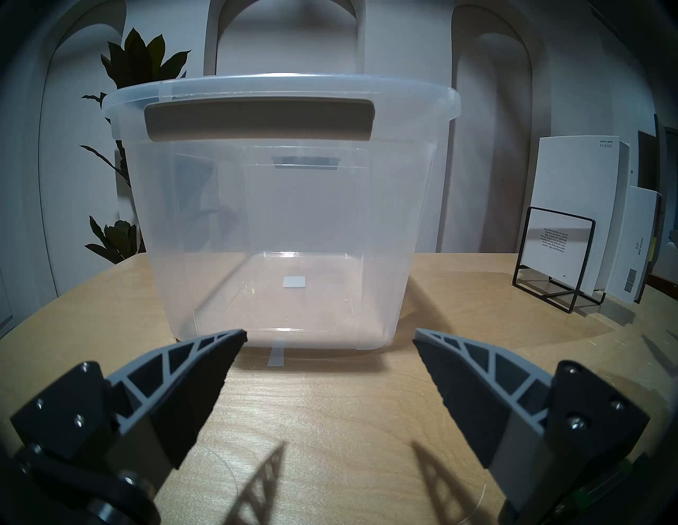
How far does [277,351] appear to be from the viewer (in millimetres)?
248

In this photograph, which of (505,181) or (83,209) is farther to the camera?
(505,181)

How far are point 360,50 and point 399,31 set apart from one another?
22.7 cm

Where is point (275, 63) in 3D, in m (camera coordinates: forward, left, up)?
(1.282, 0.321, 1.081)

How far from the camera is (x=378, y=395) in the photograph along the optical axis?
19.9cm

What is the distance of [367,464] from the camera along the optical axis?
143 mm

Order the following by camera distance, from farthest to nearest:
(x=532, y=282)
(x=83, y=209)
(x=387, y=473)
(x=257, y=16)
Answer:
(x=83, y=209) → (x=257, y=16) → (x=532, y=282) → (x=387, y=473)

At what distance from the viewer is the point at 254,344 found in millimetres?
248

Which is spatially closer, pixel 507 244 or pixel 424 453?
pixel 424 453

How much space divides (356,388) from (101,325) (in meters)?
0.301

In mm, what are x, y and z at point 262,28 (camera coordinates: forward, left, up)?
(1212, 393, 1277)

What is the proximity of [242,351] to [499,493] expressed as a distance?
0.233 metres

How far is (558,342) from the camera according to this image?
26.1 cm

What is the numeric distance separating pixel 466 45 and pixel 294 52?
1.087 meters

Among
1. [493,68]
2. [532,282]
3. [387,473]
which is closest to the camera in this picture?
[387,473]

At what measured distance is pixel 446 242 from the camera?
174.6 centimetres

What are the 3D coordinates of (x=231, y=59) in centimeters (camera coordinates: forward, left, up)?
(124.3, 56.0, 110.0)

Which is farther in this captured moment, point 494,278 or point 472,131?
point 472,131

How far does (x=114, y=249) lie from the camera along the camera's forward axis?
954mm

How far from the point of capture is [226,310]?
0.238m

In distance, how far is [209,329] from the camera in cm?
23.8

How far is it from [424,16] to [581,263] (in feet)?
5.091

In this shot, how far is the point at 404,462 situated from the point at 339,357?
112 mm
